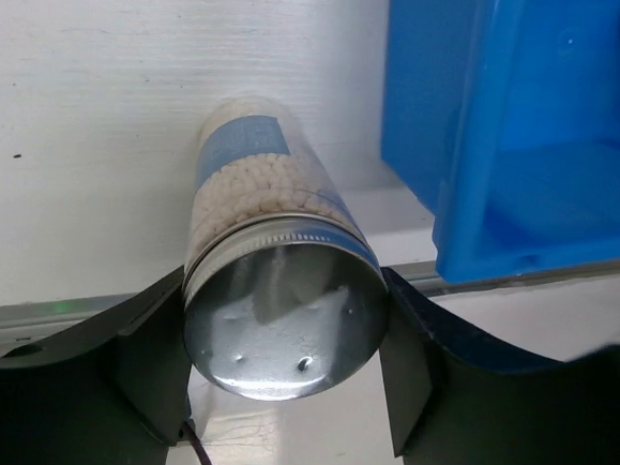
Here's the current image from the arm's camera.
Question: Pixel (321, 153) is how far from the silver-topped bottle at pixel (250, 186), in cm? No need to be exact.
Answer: 13

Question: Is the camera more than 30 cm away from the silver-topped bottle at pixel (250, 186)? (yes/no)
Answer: No

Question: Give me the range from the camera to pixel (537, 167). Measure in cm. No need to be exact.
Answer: 25

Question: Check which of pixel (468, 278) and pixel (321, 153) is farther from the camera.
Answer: pixel (321, 153)

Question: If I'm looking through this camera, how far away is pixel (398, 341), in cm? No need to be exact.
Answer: 11

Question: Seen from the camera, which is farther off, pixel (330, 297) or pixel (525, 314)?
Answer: pixel (525, 314)

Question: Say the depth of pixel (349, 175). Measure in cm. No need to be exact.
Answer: 26

